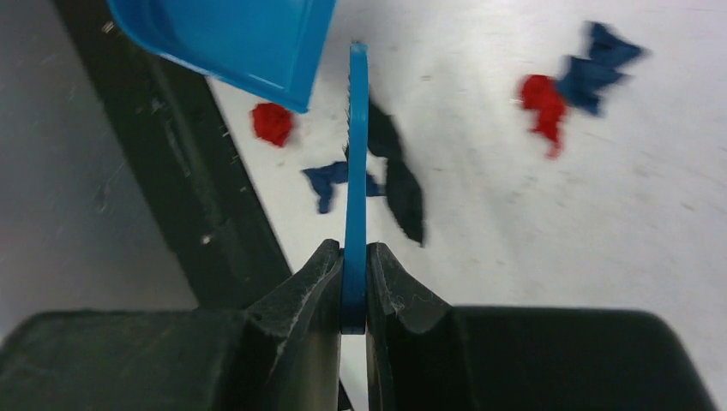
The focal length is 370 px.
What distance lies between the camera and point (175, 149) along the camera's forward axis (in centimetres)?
39.2

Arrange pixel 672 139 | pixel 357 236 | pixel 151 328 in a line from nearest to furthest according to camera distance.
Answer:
pixel 151 328
pixel 357 236
pixel 672 139

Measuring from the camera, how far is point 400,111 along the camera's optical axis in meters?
0.319

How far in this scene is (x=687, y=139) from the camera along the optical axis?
0.265m

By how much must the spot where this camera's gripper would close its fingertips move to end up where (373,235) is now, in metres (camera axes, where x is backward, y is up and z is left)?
(-0.201, -0.011, -0.015)

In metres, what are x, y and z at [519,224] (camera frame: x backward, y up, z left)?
(-0.311, -0.017, -0.133)

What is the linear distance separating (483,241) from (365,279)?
22.9 cm

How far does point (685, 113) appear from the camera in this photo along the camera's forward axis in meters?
0.262

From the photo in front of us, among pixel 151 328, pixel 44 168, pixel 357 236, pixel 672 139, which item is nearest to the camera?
pixel 151 328

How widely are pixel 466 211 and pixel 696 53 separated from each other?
19.1cm

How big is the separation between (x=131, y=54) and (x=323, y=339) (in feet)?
1.389

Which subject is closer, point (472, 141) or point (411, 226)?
point (472, 141)

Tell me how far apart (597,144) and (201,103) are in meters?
0.358

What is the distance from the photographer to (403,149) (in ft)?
1.066

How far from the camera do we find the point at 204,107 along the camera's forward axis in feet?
1.225

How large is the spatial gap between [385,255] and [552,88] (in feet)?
0.769

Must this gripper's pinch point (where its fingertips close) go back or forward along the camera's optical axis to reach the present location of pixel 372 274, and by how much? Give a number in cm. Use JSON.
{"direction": "back", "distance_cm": 4.0}

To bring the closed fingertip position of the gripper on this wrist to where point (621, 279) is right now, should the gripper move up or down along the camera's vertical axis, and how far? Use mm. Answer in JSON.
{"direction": "down", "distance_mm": 42}

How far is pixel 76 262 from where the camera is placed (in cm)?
47.4

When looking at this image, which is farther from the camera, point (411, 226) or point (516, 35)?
point (411, 226)

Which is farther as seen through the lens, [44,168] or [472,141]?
[44,168]

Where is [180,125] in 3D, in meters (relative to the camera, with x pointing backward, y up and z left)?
(-0.385, 0.083, 0.187)

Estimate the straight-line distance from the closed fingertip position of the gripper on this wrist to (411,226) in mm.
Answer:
194

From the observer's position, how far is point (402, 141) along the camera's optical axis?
32.4cm

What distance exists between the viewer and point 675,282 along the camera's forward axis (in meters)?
0.286

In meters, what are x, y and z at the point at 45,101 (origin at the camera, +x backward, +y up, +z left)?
(-0.430, 0.121, 0.368)

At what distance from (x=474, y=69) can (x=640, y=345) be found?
0.298 m
